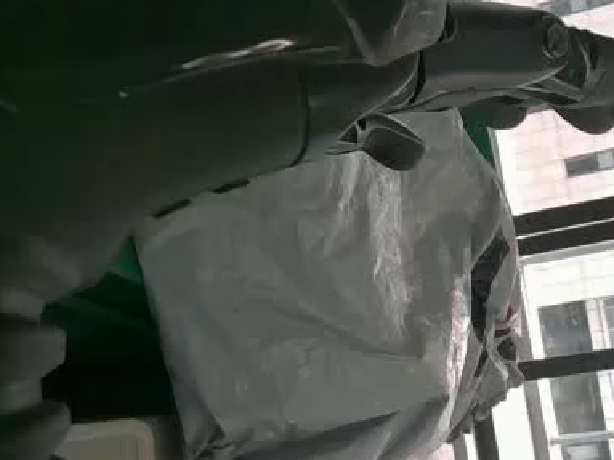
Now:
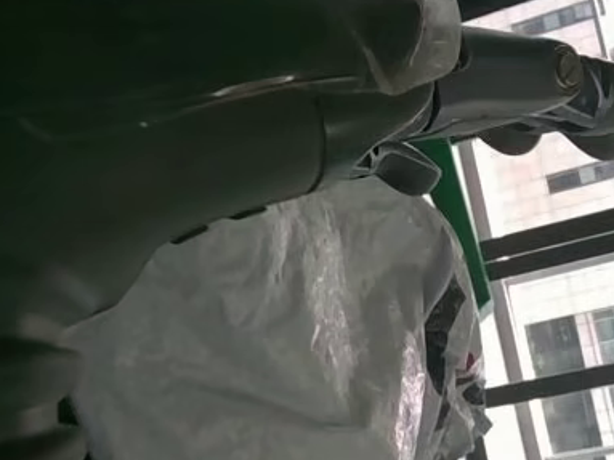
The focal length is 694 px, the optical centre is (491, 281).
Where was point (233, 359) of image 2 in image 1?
[303, 282]
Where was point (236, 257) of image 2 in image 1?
[311, 185]
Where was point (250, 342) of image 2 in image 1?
[320, 267]
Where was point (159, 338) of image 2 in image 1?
[237, 257]
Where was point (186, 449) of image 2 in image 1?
[257, 364]
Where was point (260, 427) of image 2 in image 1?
[324, 348]
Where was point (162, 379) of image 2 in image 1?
[238, 295]
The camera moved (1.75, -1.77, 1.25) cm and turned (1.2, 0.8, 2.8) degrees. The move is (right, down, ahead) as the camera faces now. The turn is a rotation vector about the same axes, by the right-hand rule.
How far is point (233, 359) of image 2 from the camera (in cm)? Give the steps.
Same point in image 1: (303, 282)
Lens distortion: small
With the camera's turn undone = (303, 282) rotated by (-1.2, -0.8, -2.8) degrees = (293, 306)
Parallax in x = 293 - 233 = 60 px
Pixels from centre = 293 - 491 = -198 px
Depth = (focal length · move right - pixels from centre · move ahead) / parallax = (694 · 1.75 - (-198) · 1.25) / 60 = (1214.5 - (-247.5)) / 60 = 1462 / 60 = 24.4 cm
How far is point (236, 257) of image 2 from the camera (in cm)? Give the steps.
Same point in image 1: (311, 185)
Lens distortion: small
With the camera's turn undone = (311, 185) rotated by (-1.2, -0.8, -2.8) degrees = (297, 209)
Parallax in x = 297 - 236 = 61 px
Pixels from centre = 297 - 491 = -194 px
Depth = (focal length · move right - pixels from centre · move ahead) / parallax = (694 · 1.75 - (-194) · 1.25) / 61 = (1214.5 - (-242.5)) / 61 = 1457 / 61 = 23.9 cm
